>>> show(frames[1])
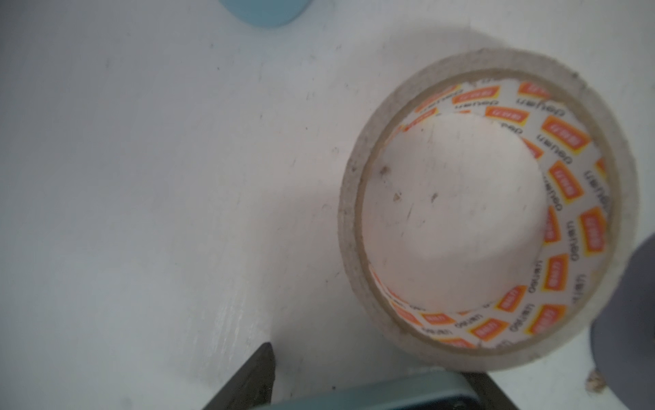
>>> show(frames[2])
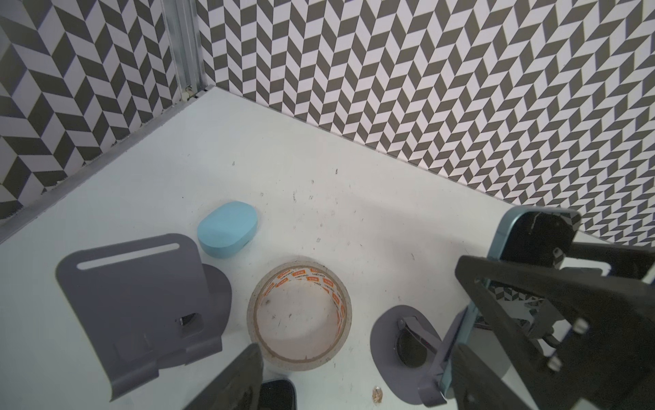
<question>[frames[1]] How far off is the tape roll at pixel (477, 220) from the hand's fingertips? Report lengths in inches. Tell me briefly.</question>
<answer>Looks like 2.9 in.</answer>
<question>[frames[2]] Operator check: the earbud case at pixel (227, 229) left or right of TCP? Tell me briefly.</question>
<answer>Should be left.</answer>
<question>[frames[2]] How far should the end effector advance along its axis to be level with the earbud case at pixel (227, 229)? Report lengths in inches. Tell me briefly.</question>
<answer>Looks like 5.6 in.</answer>
